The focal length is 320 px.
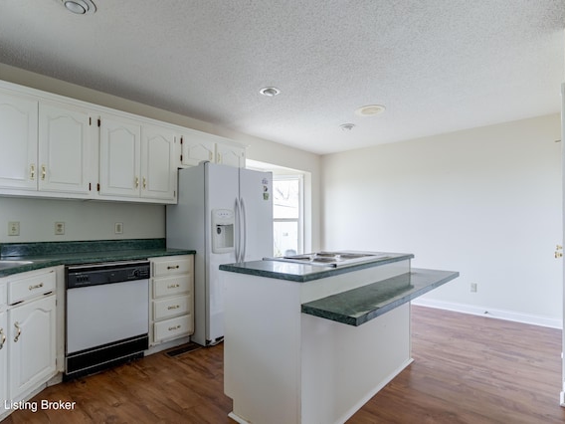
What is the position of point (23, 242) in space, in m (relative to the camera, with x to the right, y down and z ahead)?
(-2.12, 0.25, 2.63)

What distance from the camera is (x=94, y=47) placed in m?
2.30

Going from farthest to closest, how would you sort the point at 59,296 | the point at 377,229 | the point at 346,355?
the point at 377,229 > the point at 59,296 > the point at 346,355

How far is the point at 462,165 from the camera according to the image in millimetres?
4383

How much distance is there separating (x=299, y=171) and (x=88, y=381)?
4.14 meters

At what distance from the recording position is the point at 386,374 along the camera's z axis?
246 cm

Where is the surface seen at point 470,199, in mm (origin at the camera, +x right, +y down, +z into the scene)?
(2535, -167, 4317)

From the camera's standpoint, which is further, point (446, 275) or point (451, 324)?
point (451, 324)

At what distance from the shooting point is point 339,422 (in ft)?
6.31

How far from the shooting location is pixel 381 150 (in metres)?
5.14

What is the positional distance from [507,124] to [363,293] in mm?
3532

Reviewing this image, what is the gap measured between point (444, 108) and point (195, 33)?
2.76 metres

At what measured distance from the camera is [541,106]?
3508mm

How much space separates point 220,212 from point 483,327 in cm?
326

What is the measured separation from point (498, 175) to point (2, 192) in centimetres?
512

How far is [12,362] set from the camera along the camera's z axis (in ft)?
6.47

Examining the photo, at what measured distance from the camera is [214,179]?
3187 millimetres

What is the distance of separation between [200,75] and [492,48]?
2254mm

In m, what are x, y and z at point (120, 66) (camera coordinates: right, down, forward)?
(-1.30, -1.17, 2.58)

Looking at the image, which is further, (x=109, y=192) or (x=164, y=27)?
(x=109, y=192)

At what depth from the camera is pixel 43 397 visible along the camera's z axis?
2215mm

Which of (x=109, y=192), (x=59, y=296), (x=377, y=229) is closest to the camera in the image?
(x=59, y=296)

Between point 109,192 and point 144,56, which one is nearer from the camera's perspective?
point 144,56
